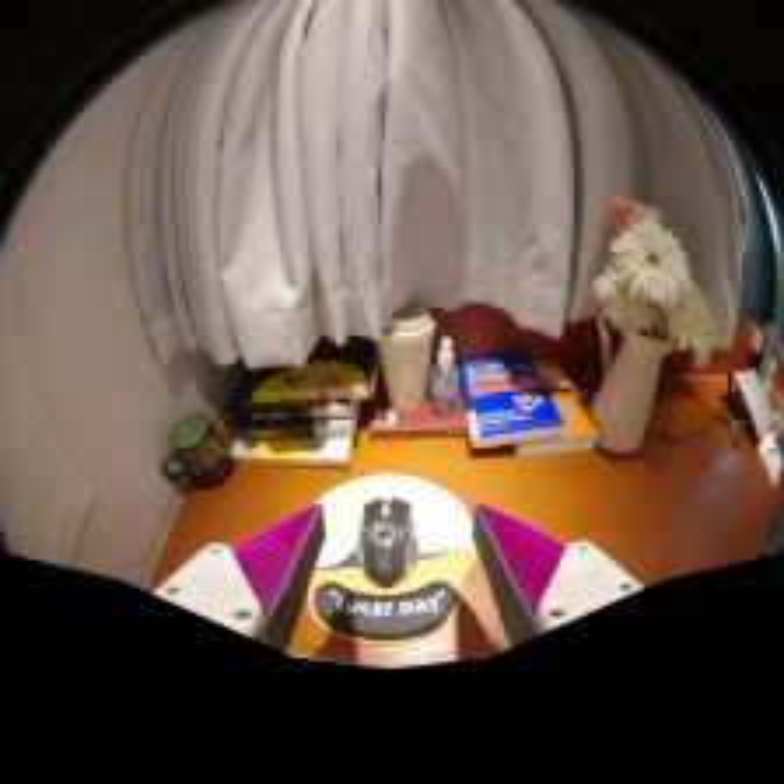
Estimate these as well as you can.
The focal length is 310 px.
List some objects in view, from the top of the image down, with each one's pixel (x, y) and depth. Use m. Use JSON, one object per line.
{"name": "white flower", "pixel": [607, 285], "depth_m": 0.304}
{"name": "white flower", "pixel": [624, 313], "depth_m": 0.293}
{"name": "white travel cup", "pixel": [407, 337], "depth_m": 0.427}
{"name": "clear spray bottle", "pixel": [446, 372], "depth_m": 0.450}
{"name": "yellow black book", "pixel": [337, 376], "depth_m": 0.501}
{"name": "blue book", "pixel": [505, 400], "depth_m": 0.476}
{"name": "white vase", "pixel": [621, 407], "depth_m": 0.385}
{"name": "red book", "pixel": [383, 421], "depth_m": 0.508}
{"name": "orange book", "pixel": [579, 432], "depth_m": 0.422}
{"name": "yellow black book", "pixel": [274, 449], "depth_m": 0.474}
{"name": "dark green mug", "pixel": [201, 456], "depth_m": 0.395}
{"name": "mouse pad", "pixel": [397, 575], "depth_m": 0.299}

